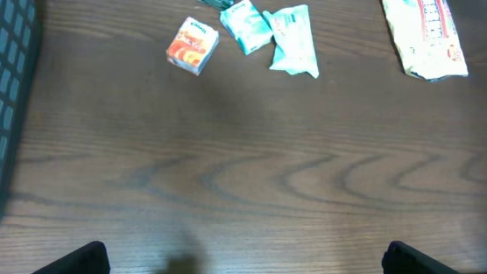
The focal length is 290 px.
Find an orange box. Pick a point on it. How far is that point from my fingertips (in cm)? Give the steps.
Where the fingertips would meet: at (239, 259), depth ≈ 9.5 cm
Orange box: at (197, 38), depth ≈ 42.1 cm
Ahead = object depth - fingertip depth = 42.1 - 9.5 = 32.6 cm
Right of the fingertips ≈ -6.6 cm
Down from the fingertips ≈ -21.1 cm
Distance = √(ahead² + right² + down²) = √(32.6² + (-6.6)² + (-21.1)²) = 39.4 cm
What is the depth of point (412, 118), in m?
0.494
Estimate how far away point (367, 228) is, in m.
0.437
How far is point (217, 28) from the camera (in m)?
0.461
